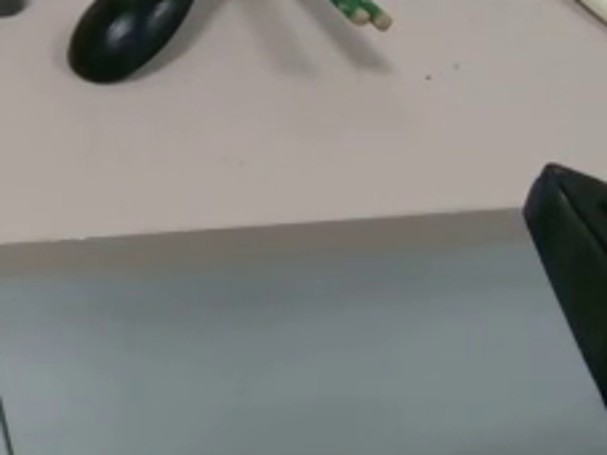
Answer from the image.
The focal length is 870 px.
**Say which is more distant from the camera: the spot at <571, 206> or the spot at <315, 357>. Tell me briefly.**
The spot at <315, 357>, I'd say.

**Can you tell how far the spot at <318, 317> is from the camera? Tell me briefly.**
About 346 millimeters from the camera.

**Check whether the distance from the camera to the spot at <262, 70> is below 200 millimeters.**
No.

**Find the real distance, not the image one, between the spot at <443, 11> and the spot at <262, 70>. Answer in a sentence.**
They're about 94 millimeters apart.

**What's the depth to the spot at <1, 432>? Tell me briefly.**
Estimated at 361 millimeters.

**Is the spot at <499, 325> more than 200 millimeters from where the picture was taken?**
Yes.

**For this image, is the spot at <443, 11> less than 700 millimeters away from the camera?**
Yes.

